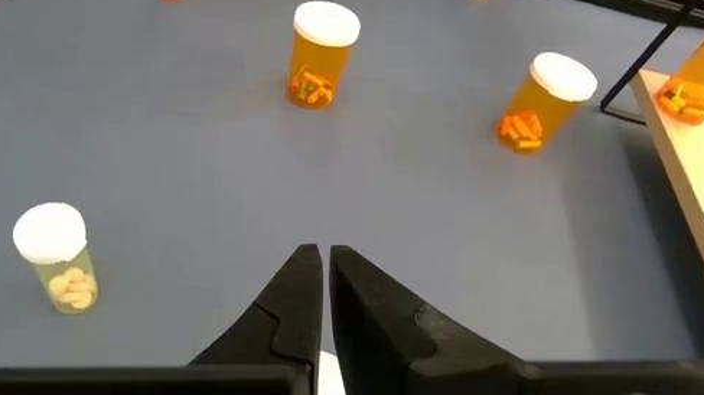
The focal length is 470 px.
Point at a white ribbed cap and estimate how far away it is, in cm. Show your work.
Location: (563, 77)
Opposite edges: (532, 61), (593, 92)
Span in pixels = √((593 − 532)² + (92 − 61)²) = 68 px
Actual span ≈ 4.5 cm
Depth = focal length × actual span / span in pixels = 470 × 4.5 / 68 = 31.1 cm
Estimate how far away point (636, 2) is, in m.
0.556
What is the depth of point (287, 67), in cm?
38.1
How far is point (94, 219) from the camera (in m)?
0.263
